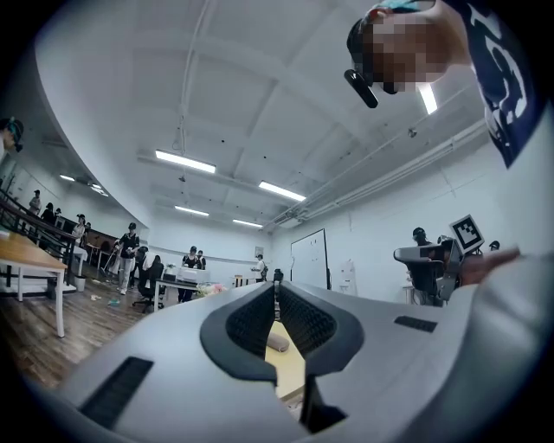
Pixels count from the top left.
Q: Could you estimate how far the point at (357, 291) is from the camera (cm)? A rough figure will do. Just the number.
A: 261
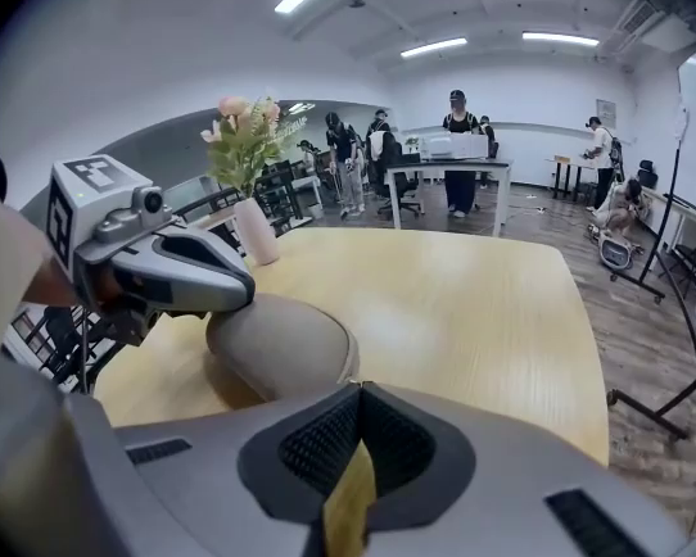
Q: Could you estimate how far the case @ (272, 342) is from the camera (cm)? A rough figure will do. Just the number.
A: 12
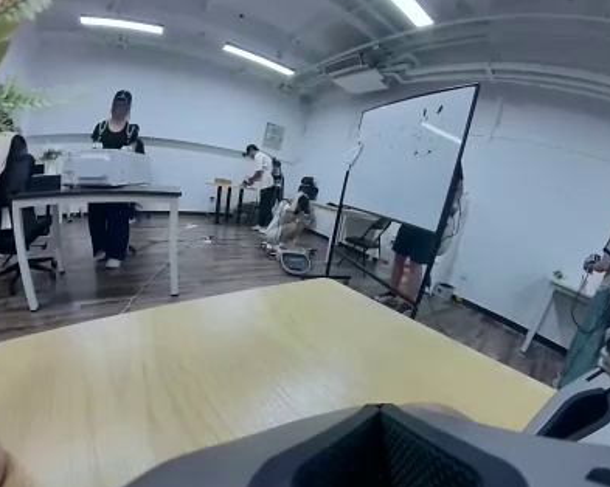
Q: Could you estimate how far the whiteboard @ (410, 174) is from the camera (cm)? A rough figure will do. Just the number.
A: 142
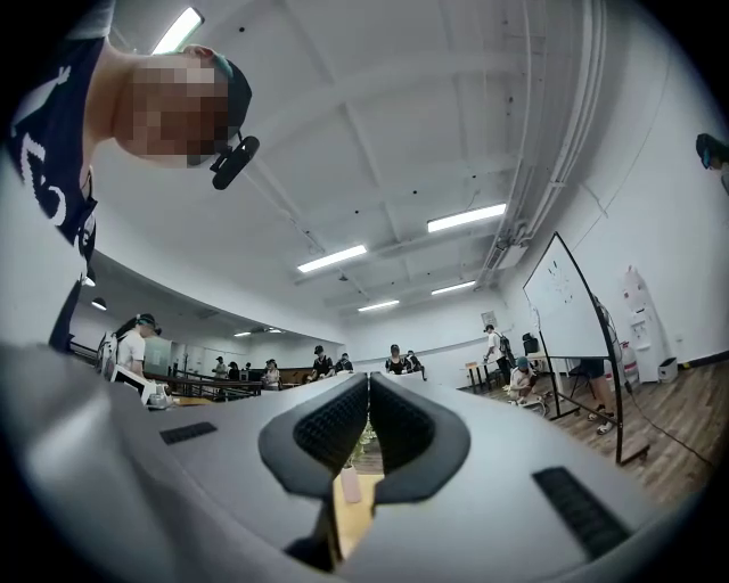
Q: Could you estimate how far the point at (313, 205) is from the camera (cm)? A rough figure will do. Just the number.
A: 275
